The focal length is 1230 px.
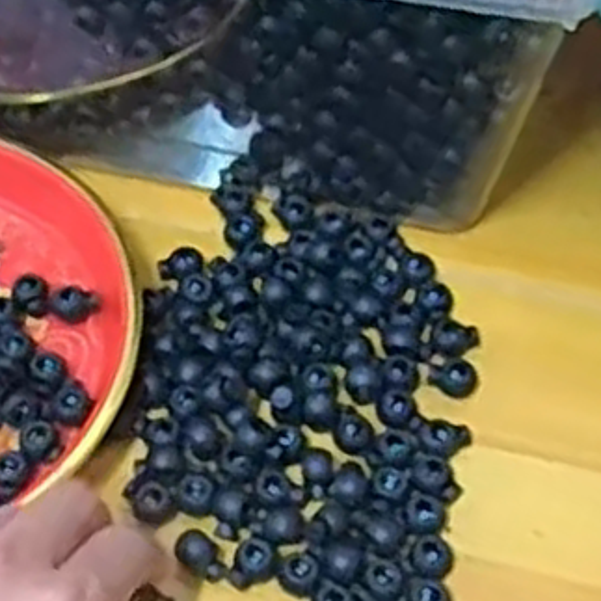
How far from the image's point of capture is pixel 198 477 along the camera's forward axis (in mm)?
456

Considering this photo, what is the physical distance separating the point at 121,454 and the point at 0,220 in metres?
0.133

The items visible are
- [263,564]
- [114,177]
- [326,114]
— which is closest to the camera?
[263,564]

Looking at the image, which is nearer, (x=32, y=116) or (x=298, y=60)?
(x=298, y=60)

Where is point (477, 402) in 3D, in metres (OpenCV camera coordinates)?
(0.067, 0.039, 0.486)

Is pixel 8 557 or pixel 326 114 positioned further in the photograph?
pixel 326 114

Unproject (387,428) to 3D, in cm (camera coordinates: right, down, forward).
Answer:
(3.2, 4.9, 47.4)

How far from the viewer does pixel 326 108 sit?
1.599 feet

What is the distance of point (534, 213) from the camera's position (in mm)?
545

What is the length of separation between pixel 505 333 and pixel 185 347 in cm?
12.9

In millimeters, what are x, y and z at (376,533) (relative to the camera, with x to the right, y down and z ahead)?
(26, 83, 446)

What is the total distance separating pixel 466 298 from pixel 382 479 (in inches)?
3.68

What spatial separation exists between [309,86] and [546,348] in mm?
141

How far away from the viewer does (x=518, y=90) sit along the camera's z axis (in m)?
0.465

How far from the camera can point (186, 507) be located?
0.450 m

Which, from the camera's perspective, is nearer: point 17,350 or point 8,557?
point 8,557

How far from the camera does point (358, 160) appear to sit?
515 millimetres

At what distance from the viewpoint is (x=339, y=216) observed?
0.531 metres

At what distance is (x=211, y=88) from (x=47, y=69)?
7.3cm

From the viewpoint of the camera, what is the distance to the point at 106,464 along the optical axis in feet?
1.525

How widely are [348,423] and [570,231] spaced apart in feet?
0.459

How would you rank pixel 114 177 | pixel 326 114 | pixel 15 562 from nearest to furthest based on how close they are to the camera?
pixel 15 562
pixel 326 114
pixel 114 177

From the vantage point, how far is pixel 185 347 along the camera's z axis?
48.5 centimetres
